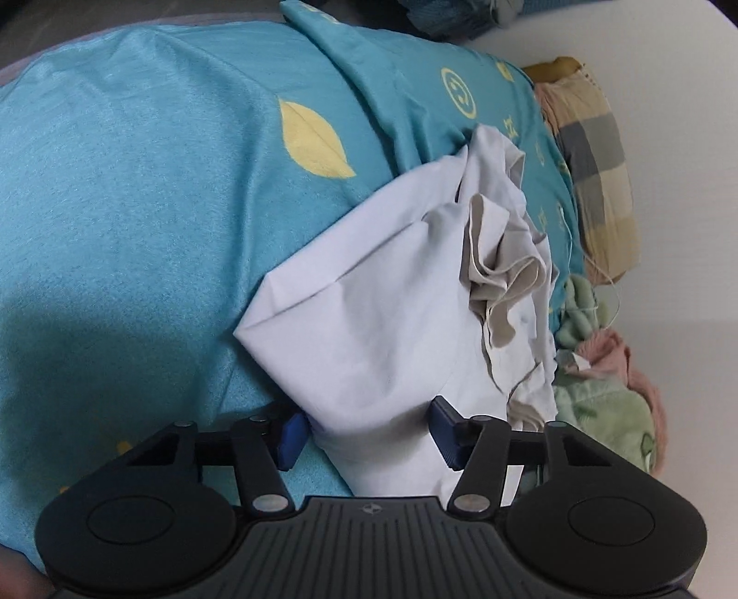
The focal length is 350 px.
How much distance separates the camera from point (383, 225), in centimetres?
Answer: It's about 19.2 cm away.
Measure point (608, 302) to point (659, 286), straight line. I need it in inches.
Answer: They're about 10.3 in apart.
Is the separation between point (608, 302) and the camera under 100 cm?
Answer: No
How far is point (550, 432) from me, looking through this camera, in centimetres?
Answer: 8.7 cm from the camera.
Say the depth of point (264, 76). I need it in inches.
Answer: Around 6.2 in.
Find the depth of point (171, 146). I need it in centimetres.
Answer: The camera is 11.8 cm from point (171, 146).
